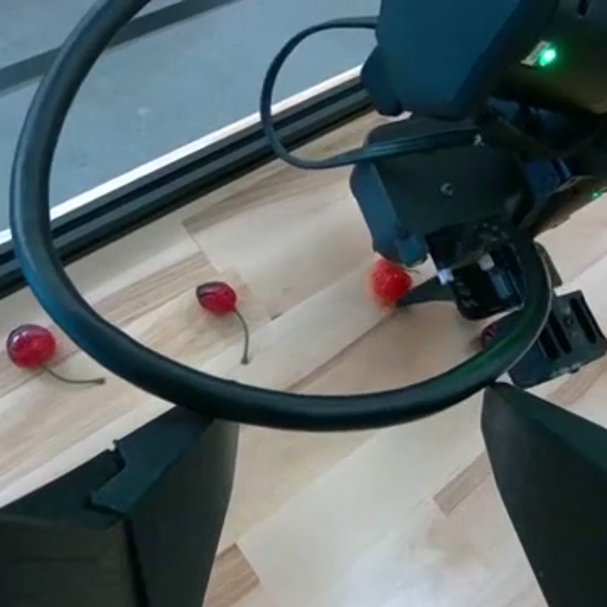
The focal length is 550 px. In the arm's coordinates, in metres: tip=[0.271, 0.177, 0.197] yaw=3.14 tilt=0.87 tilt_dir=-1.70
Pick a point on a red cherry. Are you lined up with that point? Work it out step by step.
Red cherry: pixel (388, 279)
Spot straight below the gripper: (280, 532)
Gap right in the image ≈ 0.061 m
Gap up in the image ≈ 0.142 m
Image right, in the arm's axes = (cos(yaw), sin(yaw)) = (cos(3.14), sin(3.14)) = (-1.000, 0.002)
Image up, in the arm's axes = (-sin(yaw), cos(yaw)) = (-0.002, -1.000)
Move = gap right · image right + gap up · image up = 0.061 · (-1.000, 0.002) + 0.142 · (-0.002, -1.000) = (-0.061, -0.142) m
Goal = tip + move = (0.271, 0.177) + (-0.061, -0.142) = (0.210, 0.035) m
Distance to move = √((-0.061)² + (-0.142)²) = 0.155 m
Lined up (within 0.02 m)? 0.155 ≥ 0.02, so no
